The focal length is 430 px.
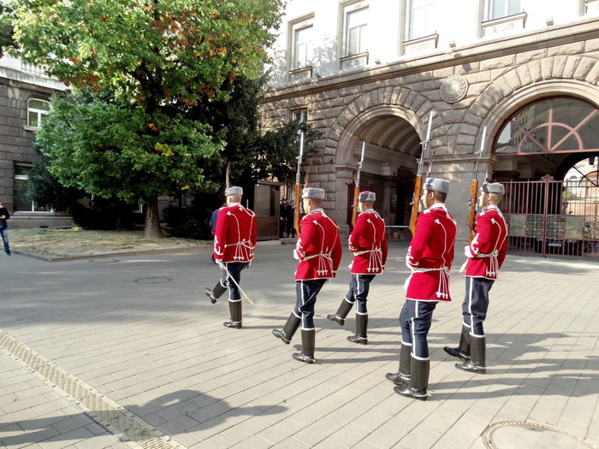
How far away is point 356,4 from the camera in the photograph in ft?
64.6

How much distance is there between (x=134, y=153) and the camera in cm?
1414

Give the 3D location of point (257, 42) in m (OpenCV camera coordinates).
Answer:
(-1.57, -6.90, 16.12)

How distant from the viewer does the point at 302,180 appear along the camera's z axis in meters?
20.5

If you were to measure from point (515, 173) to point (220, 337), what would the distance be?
1836 centimetres

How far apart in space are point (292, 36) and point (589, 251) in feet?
55.6

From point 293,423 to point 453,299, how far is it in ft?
18.6

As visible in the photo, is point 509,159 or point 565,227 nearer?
point 565,227

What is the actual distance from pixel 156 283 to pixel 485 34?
14.7m

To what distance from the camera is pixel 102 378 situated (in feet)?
13.4

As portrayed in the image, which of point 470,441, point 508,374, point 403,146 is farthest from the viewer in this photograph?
point 403,146

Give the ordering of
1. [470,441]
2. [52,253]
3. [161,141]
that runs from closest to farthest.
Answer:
[470,441] → [52,253] → [161,141]

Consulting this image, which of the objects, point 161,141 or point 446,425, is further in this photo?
point 161,141

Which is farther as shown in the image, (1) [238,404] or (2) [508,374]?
(2) [508,374]

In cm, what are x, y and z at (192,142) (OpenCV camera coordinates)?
(-379, -290, 1502)

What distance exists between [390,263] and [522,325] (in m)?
6.89

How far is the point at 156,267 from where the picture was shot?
11266mm

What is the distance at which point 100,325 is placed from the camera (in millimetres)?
5809

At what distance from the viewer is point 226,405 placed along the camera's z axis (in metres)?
3.60

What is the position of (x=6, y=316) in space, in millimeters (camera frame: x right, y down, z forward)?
(-4220, 1318, 6129)

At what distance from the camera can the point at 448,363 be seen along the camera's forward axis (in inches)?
189

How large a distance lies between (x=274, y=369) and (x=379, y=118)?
1663cm

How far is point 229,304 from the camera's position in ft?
19.1
